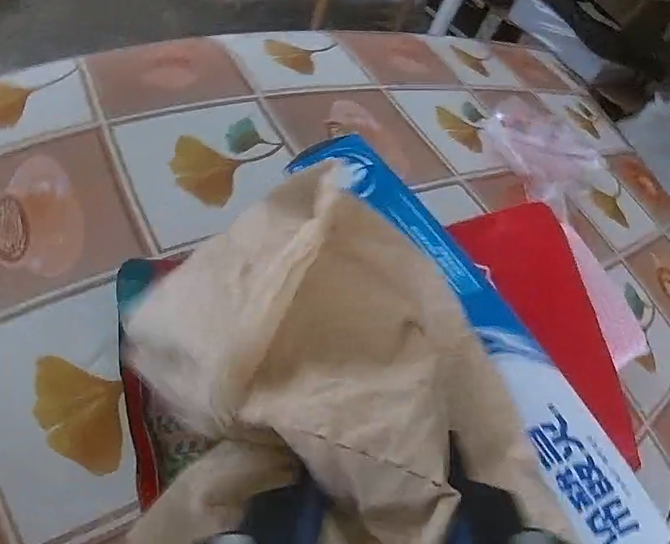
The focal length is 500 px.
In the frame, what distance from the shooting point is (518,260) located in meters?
0.219

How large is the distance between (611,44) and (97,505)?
4.037ft

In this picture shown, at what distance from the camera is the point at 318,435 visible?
0.088 metres

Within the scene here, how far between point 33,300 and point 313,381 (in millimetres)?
144

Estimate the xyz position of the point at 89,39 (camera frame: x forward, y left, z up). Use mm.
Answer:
(1085, 651, 626)

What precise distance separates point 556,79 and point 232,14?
109.6 centimetres

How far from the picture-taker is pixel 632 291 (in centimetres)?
30.2

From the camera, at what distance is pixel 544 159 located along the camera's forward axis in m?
0.350

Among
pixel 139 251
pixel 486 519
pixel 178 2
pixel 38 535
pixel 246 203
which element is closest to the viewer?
pixel 486 519

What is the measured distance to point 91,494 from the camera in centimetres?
14.2

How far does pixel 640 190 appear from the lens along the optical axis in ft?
1.301

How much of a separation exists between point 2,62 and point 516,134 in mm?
1249

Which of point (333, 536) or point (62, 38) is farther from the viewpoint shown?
point (62, 38)

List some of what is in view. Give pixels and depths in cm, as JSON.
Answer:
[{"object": "beige paper", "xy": [335, 363], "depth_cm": 9.9}]

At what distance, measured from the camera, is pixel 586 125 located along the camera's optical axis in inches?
17.33

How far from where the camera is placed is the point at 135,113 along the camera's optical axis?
250 mm

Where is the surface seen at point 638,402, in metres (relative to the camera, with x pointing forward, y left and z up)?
(0.244, -0.178, -0.073)

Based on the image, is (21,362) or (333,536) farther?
(21,362)
